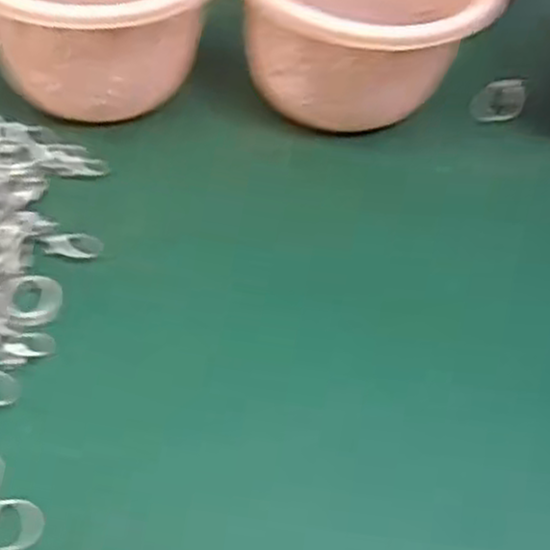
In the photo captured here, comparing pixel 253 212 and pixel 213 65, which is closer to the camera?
pixel 253 212

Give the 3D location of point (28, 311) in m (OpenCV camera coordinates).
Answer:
(-0.122, 0.018, 0.361)

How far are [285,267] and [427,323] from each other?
96 mm

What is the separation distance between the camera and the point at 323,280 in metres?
0.438

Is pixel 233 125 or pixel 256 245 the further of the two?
pixel 233 125

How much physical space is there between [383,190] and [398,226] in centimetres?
2.4

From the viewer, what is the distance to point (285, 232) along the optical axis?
44.1 centimetres

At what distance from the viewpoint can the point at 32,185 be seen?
0.415 m

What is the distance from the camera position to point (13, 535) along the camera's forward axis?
286mm

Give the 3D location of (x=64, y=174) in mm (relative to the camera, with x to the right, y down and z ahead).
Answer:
(-121, -56, 430)

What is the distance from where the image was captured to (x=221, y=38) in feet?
1.743

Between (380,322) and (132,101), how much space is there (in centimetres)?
20.0

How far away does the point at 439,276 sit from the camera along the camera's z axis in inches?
18.28

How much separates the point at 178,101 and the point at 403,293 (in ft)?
0.614

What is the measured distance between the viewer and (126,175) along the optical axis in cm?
44.1

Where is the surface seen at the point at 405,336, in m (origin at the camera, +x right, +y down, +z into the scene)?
(0.077, 0.038, 0.457)

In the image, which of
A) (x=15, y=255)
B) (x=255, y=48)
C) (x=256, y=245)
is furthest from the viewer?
(x=255, y=48)

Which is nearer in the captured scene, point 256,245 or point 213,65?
point 256,245

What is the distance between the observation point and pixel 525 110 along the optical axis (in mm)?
525

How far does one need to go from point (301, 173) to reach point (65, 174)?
13.8 centimetres

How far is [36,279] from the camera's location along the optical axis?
1.227 feet

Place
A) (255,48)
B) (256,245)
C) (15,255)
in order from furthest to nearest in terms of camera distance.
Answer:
(255,48)
(256,245)
(15,255)

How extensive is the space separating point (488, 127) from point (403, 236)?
0.107 m
